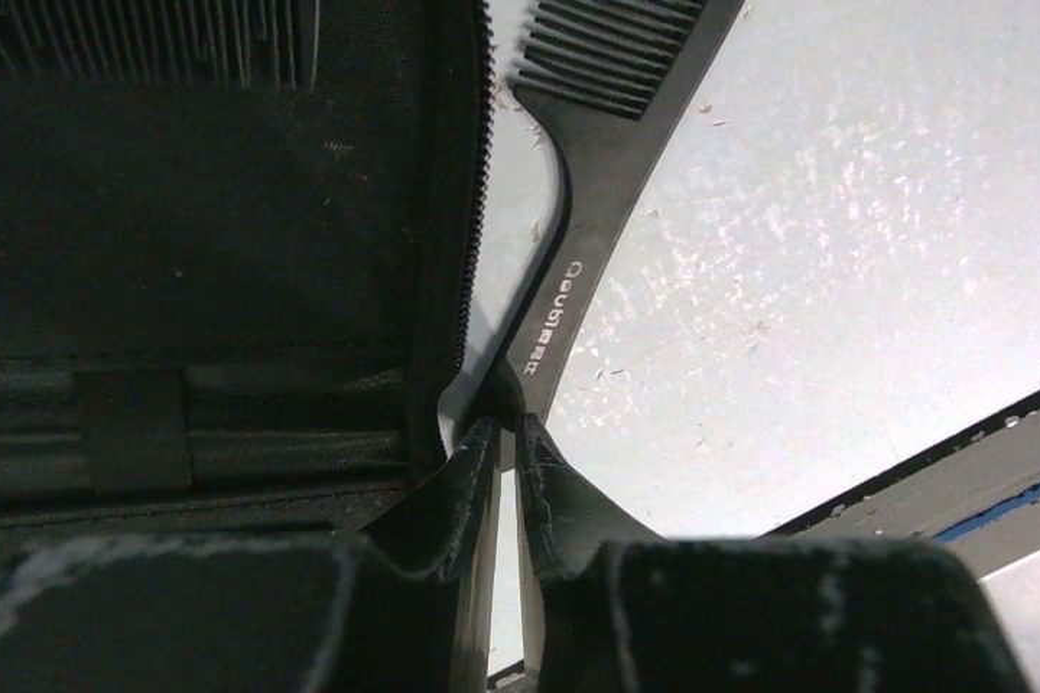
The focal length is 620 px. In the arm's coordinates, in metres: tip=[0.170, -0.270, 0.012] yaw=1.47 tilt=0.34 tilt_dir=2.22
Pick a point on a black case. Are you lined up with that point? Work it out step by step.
Black case: pixel (184, 251)
Going straight down, the gripper lands at: (503, 426)
Offset right in the image ≈ -0.055 m
Offset up in the image ≈ 0.056 m
Image right, in the arm's axes = (cos(yaw), sin(yaw)) = (cos(1.47), sin(1.47)) = (0.101, 0.995)
Image up, in the arm's axes = (-sin(yaw), cos(yaw)) = (-0.995, 0.101)
Move = offset right × image right + offset up × image up = -0.055 × (0.101, 0.995) + 0.056 × (-0.995, 0.101) = (-0.061, -0.049) m
Goal = tip + move = (0.170, -0.270) + (-0.061, -0.049) = (0.109, -0.319) m
Length of the move = √((-0.061)² + (-0.049)²) = 0.078 m
Lined up (within 0.02 m)? 0.078 ≥ 0.02, so no
